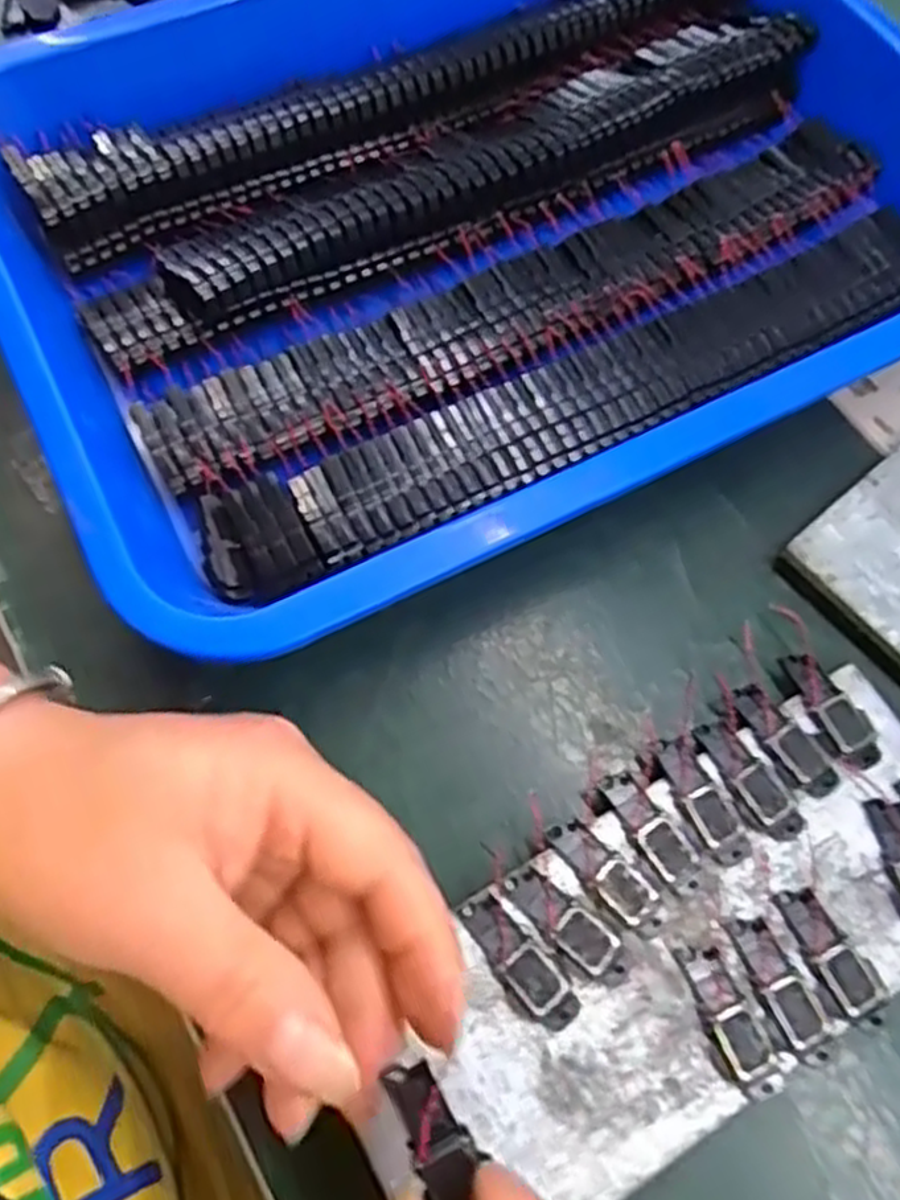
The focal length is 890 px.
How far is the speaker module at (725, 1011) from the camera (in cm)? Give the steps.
Edge pixels: (686, 948), (758, 1090)
Real size ≈ 4.3 cm
Size in pixels = √((758 − 686)² + (1090 − 948)²) = 159 px
Distance from the camera = focal length × real size / size in pixels = 890 × 4.3 / 159 = 24.1 cm
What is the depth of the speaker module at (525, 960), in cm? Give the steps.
Edge pixels: (477, 896), (564, 1027)
Real size ≈ 4.3 cm
Size in pixels = √((564 − 477)² + (1027 − 896)²) = 157 px
Distance from the camera = focal length × real size / size in pixels = 890 × 4.3 / 157 = 24.4 cm
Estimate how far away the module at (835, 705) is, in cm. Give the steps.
Edge pixels: (784, 658), (874, 765)
Real size ≈ 4.3 cm
Size in pixels = √((874 − 784)² + (765 − 658)²) = 140 px
Distance from the camera = focal length × real size / size in pixels = 890 × 4.3 / 140 = 27.3 cm
